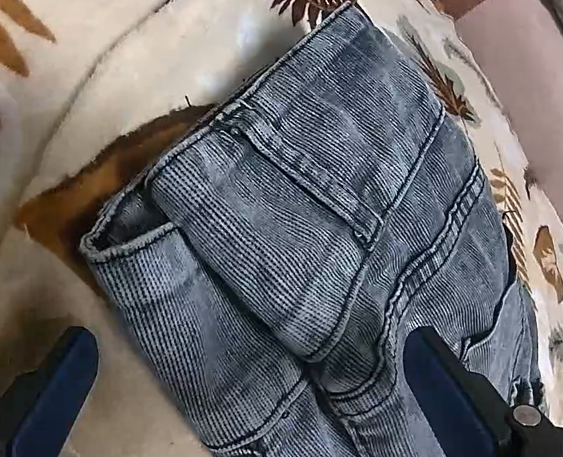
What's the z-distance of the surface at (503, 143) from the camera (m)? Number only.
0.472
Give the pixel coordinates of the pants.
(309, 253)
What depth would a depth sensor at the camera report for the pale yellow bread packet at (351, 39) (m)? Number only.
not in this picture
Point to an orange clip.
orange clip not visible
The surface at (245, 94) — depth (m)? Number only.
0.132
